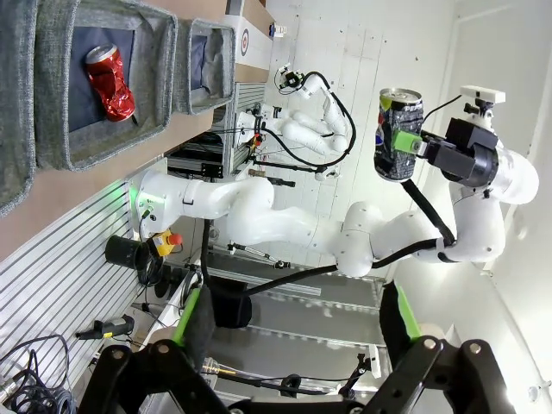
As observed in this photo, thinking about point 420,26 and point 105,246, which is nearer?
point 105,246

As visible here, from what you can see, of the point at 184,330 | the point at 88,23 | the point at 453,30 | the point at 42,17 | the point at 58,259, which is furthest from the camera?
the point at 453,30

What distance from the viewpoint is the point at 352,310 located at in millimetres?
3678

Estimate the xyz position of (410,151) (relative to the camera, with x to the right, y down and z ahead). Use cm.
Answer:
(15.4, -7.1, 33.8)

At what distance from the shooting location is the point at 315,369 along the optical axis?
2802 millimetres

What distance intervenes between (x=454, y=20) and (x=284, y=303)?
13.136ft

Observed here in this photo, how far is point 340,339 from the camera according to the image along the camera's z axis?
3213 mm

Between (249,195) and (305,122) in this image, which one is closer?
(249,195)

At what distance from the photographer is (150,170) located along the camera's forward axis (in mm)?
916

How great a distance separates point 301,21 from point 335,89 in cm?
89.9

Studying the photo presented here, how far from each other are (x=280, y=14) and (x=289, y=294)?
3361mm

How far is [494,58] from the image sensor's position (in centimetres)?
209.9

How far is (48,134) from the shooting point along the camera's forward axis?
0.933 feet

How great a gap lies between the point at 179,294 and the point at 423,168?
3.259 metres

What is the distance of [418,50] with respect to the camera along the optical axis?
302.2cm

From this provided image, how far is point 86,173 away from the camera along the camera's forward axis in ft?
1.439

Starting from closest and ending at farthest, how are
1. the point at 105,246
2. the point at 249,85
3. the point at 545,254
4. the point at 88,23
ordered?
the point at 88,23, the point at 105,246, the point at 545,254, the point at 249,85

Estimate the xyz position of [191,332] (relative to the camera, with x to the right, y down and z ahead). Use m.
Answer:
(-0.035, 0.048, 0.114)

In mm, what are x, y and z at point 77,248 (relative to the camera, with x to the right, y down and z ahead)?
(-469, 86, 618)

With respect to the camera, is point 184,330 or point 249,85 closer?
point 184,330

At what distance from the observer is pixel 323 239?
33.11 inches

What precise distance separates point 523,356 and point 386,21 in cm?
348.2

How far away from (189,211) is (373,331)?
3.178 meters
